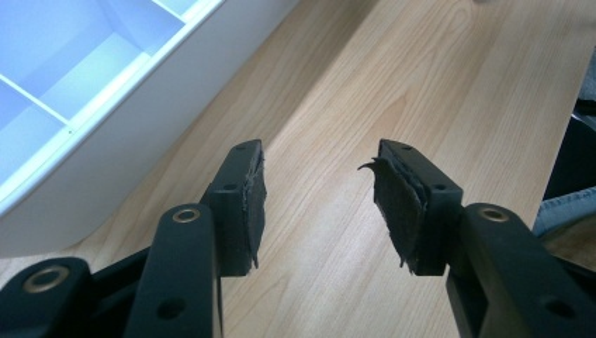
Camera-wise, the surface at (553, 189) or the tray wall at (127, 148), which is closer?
The tray wall at (127, 148).
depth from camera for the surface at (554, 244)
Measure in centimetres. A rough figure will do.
Approx. 30 cm.
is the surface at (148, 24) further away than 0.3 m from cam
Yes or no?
No.
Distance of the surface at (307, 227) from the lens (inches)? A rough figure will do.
Approx. 7 in.
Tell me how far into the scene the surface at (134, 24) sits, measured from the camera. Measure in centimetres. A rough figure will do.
Approx. 16 cm.
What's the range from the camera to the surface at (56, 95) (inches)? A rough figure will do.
Approx. 7 in.
